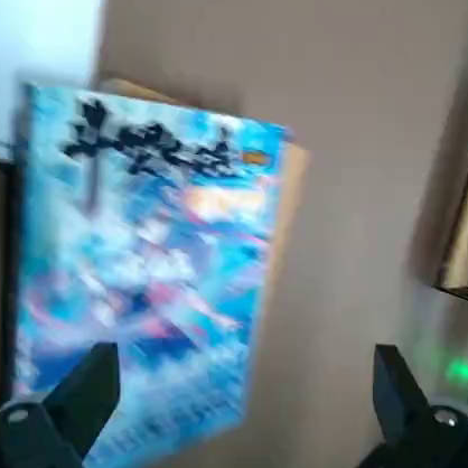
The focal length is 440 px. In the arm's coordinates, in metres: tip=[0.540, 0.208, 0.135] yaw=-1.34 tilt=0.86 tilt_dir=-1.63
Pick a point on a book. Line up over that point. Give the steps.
Book: at (148, 272)
Where the gripper would land: (114, 267)
Error right in the image ≈ 0.018 m
Error up in the image ≈ -0.009 m
Image right, in the arm's axes = (cos(yaw), sin(yaw)) = (cos(-1.34), sin(-1.34)) = (0.229, -0.973)
Image up, in the arm's axes = (-sin(yaw), cos(yaw)) = (0.973, 0.229)
Move = error right * image right + error up * image up = 0.018 * (0.229, -0.973) + (-0.009) * (0.973, 0.229) = (-0.005, -0.020) m
New position = tip + move = (0.540, 0.208) + (-0.005, -0.020) = (0.535, 0.188) m
Length of the move = sqrt((-0.005)^2 + (-0.020)^2) = 0.021 m
Lined up already (within 0.02 m)? 0.021 >= 0.02, so no
